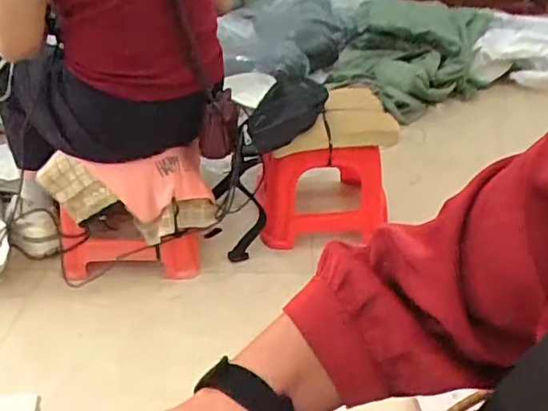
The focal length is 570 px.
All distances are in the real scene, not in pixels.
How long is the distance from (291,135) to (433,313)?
0.936 m

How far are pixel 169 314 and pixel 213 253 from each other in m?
0.173

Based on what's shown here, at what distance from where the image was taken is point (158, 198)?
118.8cm

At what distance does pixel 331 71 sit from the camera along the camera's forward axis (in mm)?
2153

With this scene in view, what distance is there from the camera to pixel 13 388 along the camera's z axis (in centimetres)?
104.6

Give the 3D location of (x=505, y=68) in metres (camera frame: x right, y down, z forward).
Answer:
(0.892, -0.526, 2.211)

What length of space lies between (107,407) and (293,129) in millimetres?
685

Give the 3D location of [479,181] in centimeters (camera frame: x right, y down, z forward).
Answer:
(12.3, -1.4, 34.5)

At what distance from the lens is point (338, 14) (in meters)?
2.207

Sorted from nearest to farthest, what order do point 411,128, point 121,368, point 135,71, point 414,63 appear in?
point 135,71 < point 121,368 < point 411,128 < point 414,63

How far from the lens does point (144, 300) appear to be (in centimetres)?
122.1

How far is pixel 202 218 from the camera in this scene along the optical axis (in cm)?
124.5

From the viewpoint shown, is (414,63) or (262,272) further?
(414,63)

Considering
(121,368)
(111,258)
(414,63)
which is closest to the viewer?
(121,368)

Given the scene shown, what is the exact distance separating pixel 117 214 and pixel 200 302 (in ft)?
0.847

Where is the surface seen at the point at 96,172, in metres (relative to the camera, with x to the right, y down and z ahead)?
(-0.354, -0.066, 1.145)

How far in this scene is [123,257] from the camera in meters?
1.228

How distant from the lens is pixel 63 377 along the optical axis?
109.9cm

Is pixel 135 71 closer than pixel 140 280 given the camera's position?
Yes

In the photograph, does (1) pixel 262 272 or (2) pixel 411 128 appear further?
(2) pixel 411 128

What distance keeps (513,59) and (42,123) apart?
179.2 centimetres

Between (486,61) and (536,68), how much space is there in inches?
10.20

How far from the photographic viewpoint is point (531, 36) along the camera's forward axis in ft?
7.204
